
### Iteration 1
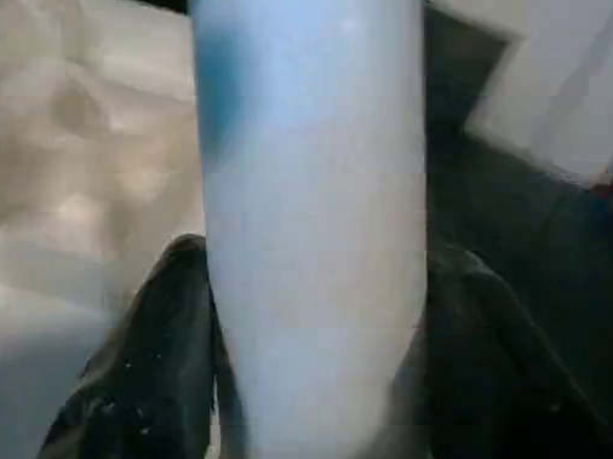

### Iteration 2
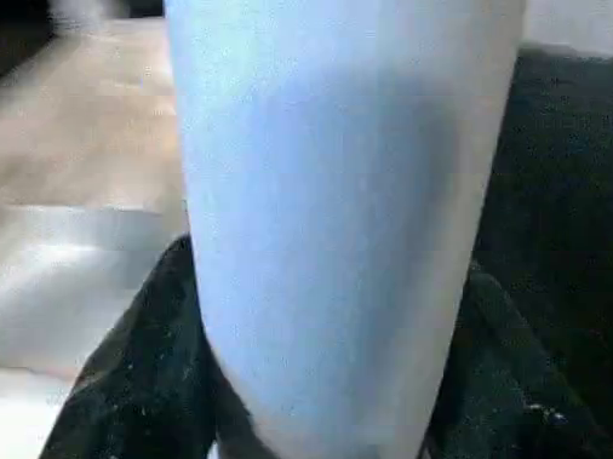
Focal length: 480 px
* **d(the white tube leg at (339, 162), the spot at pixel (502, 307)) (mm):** 42
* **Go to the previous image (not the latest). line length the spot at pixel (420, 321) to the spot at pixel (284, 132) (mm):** 40
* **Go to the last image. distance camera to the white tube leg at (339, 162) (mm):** 50
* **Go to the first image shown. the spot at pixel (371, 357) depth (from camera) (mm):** 77
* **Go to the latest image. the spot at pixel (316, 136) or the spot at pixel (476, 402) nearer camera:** spot at pixel (316, 136)
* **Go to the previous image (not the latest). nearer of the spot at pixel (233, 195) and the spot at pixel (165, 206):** spot at pixel (233, 195)
